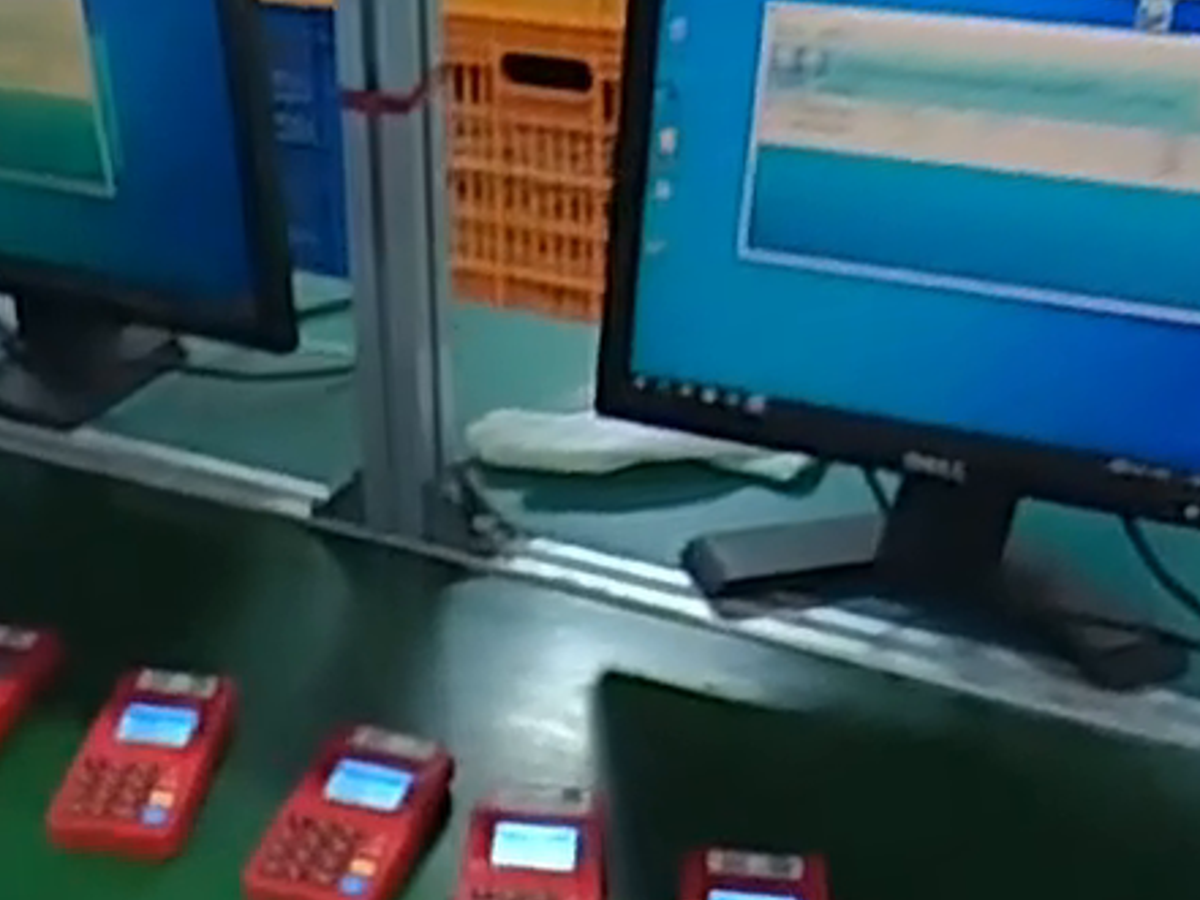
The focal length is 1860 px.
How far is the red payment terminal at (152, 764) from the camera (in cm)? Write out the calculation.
Opposite edges: (182, 671), (105, 856)
Real span ≈ 9.8 cm
Span in pixels = sqrt((182 - 105)^2 + (856 - 671)^2) = 200 px
Depth = focal length * real span / span in pixels = 1860 * 9.8 / 200 = 91.1 cm
